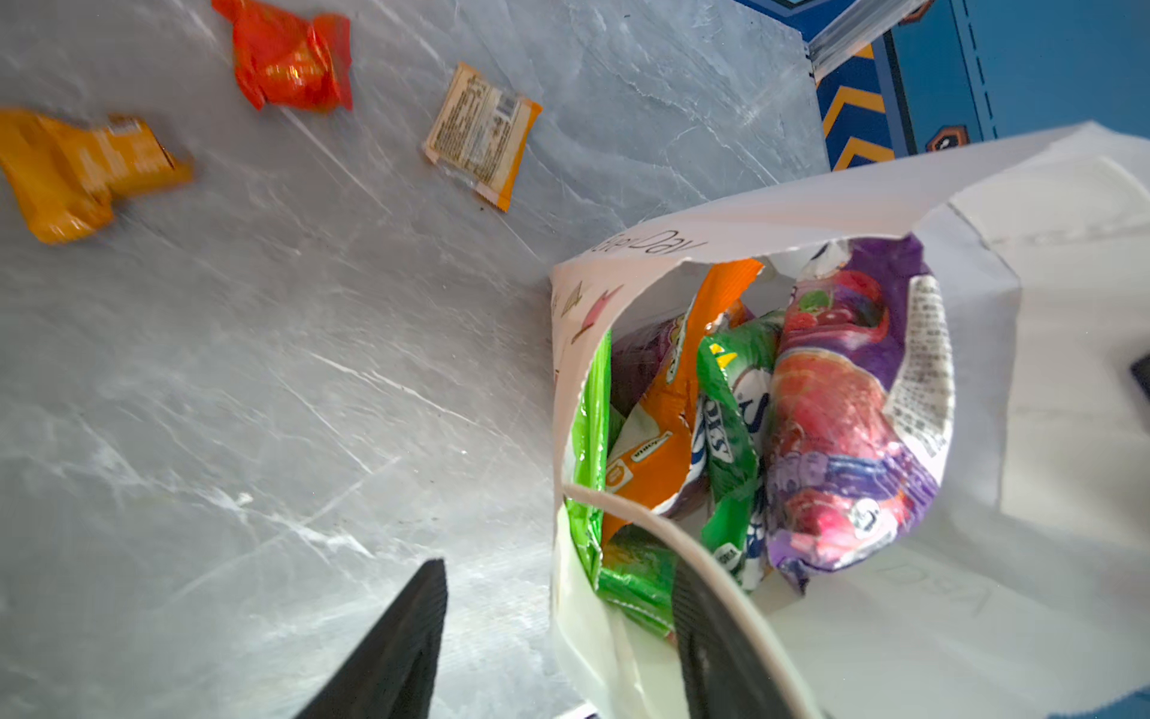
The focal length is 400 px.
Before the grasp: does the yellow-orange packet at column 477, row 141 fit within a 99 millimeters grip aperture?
Yes.
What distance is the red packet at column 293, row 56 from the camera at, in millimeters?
About 266 millimeters.
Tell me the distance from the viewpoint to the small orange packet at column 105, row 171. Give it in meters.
About 0.230 meters.
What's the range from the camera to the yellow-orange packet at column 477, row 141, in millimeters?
About 338 millimeters.
